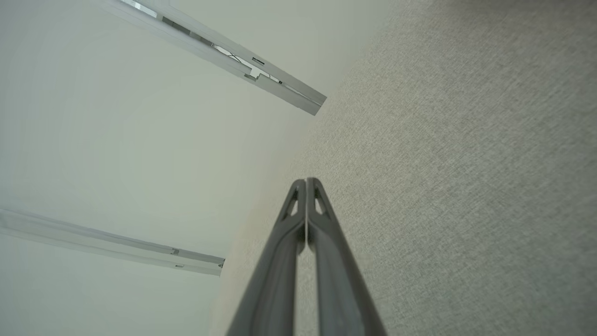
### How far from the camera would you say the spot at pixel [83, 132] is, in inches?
30.1 inches

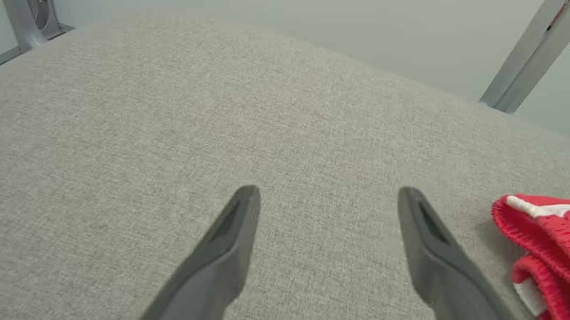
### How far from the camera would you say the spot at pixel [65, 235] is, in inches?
7.1 inches

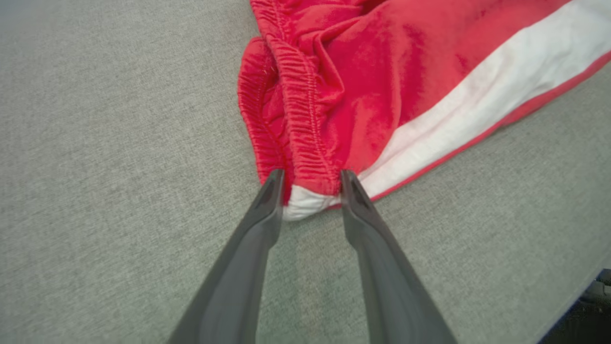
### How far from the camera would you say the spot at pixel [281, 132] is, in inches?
4.9 inches

